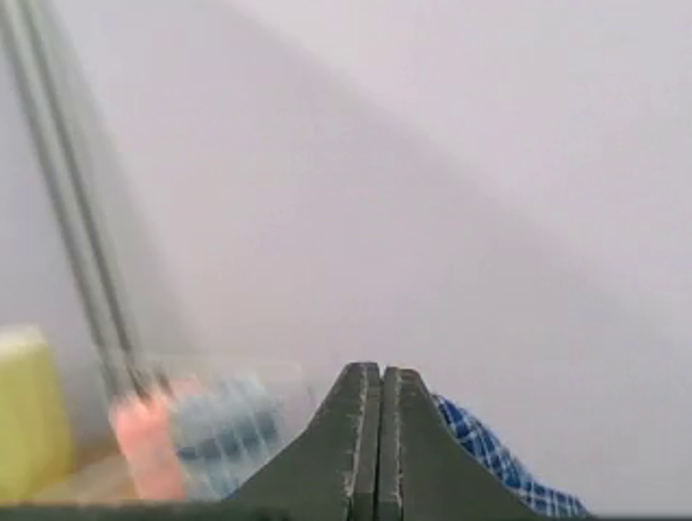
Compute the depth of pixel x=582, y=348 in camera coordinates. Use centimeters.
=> 41.8 centimeters
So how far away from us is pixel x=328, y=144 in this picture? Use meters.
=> 0.501 meters
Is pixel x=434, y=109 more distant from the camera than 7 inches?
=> yep
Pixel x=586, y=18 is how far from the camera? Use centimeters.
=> 36.6 centimeters
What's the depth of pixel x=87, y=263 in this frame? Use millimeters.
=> 745 millimeters
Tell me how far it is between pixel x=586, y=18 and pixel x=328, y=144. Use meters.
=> 0.181 meters
